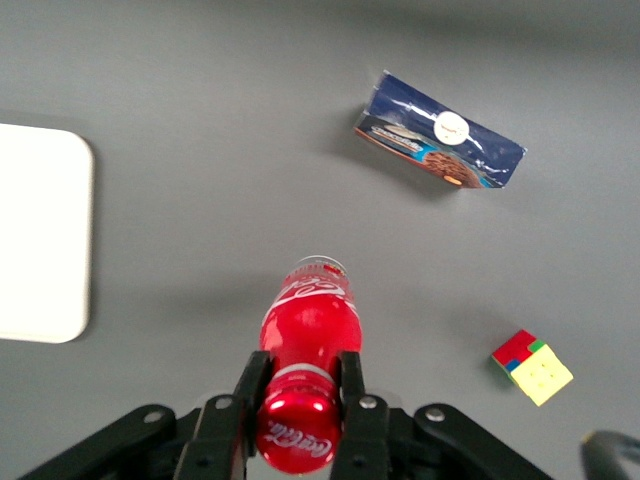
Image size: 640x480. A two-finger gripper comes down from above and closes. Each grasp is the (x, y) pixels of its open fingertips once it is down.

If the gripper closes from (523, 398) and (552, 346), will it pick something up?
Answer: Yes

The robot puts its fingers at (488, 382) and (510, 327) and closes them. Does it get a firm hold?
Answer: No

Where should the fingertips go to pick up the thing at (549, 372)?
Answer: [[504, 385], [551, 346]]

